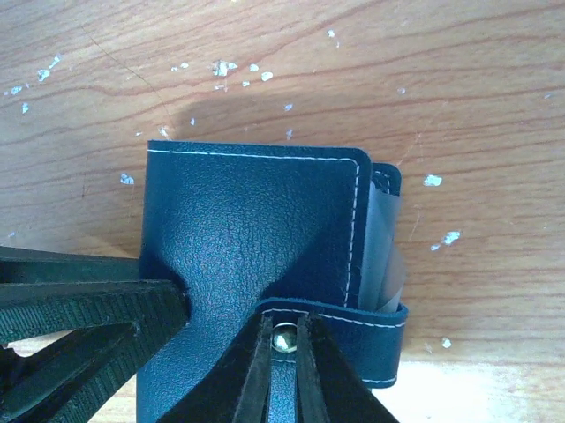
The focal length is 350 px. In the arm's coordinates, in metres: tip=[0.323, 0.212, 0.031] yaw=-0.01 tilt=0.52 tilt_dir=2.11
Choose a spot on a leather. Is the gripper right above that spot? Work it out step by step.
Leather: at (256, 226)
Spot straight below the gripper: (287, 327)
Error right in the picture ~ -0.009 m
Error up in the picture ~ 0.027 m
Picture right, in the arm's axes = (cos(yaw), sin(yaw)) = (cos(-0.01), sin(-0.01)) = (1.000, -0.010)
Picture up, in the arm's axes = (-sin(yaw), cos(yaw)) = (0.010, 1.000)
Move = error right * picture right + error up * picture up = -0.009 * (1.000, -0.010) + 0.027 * (0.010, 1.000) = (-0.009, 0.027) m
New position = tip + move = (0.323, 0.212) + (-0.009, 0.027) = (0.314, 0.239) m
Length of the move = sqrt((-0.009)**2 + 0.027**2) = 0.028 m
Lined up (within 0.02 m)? 0.028 >= 0.02, so no
